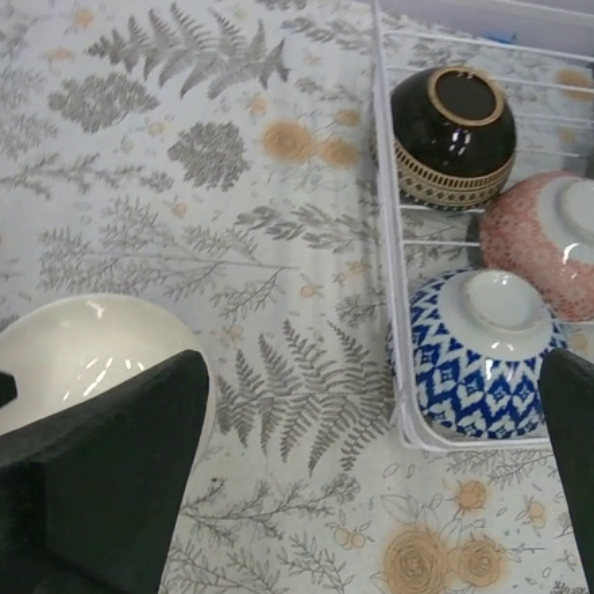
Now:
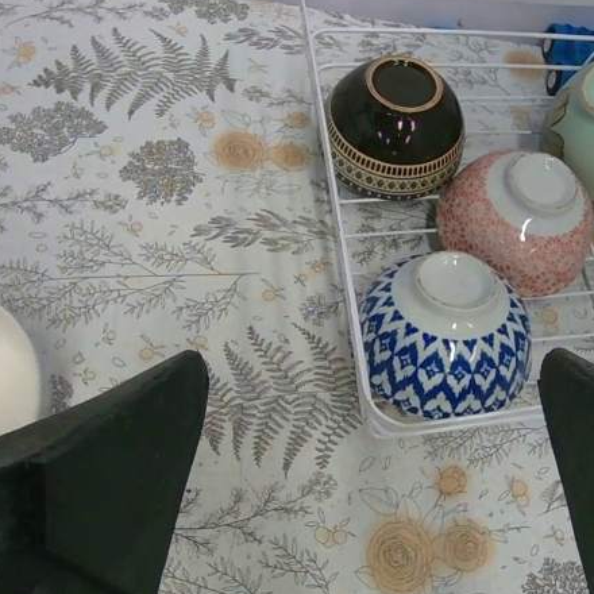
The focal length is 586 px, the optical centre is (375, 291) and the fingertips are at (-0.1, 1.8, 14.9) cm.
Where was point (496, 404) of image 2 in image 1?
[528, 427]
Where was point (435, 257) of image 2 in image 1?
[485, 274]
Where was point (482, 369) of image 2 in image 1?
[521, 391]
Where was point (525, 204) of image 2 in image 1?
[574, 230]
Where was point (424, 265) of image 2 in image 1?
[474, 281]
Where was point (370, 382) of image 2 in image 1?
[408, 392]
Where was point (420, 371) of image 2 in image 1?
[460, 387]
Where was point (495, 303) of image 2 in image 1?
[540, 327]
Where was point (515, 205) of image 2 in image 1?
[563, 230]
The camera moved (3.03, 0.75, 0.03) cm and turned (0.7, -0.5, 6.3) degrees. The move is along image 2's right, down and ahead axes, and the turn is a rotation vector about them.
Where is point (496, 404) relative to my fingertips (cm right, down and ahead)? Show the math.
Match in image 1: (528, 427)
Lens distortion: small
With the camera's turn undone = (528, 427) rotated by (-0.7, 0.5, -6.3) degrees = (548, 417)
Disparity in x = 548 - 496 = 52 px
Pixels from centre = 548 - 375 = 173 px
Depth = (focal length * move right - pixels from centre * move ahead) / disparity = (586 * 3.03 - 173 * 0.03) / 52 = (1775.58 - 5.19) / 52 = 1770.39 / 52 = 34.0 cm
Right of the camera = (x - centre x) * depth / focal length = (496 - 375) * 34.0 / 586 = 7.0 cm
Down from the camera = (y - centre y) * depth / focal length = (404 - 291) * 34.0 / 586 = 6.6 cm
From the fingertips = (right, down, depth) - fingertips = (7.0, 6.6, 34.0) - (-0.1, 1.8, 14.9) = (7.1, 4.8, 19.1) cm
Between the fingers? no
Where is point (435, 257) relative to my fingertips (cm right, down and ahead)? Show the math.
Match in image 1: (485, 274)
Lens distortion: small
With the camera's turn undone = (485, 274) rotated by (-0.7, 0.5, -6.3) degrees = (488, 269)
Disparity in x = 488 - 435 = 53 px
Pixels from centre = 488 - 375 = 113 px
Depth = (focal length * move right - pixels from centre * move ahead) / disparity = (586 * 3.03 - 113 * 0.03) / 53 = (1775.58 - 3.39) / 53 = 1772.19 / 53 = 33.4 cm
Right of the camera = (x - centre x) * depth / focal length = (435 - 375) * 33.4 / 586 = 3.4 cm
Down from the camera = (y - centre y) * depth / focal length = (257 - 291) * 33.4 / 586 = -1.9 cm
From the fingertips = (right, down, depth) - fingertips = (3.4, -1.9, 33.4) - (-0.1, 1.8, 14.9) = (3.5, -3.7, 18.5) cm
Between the fingers? no
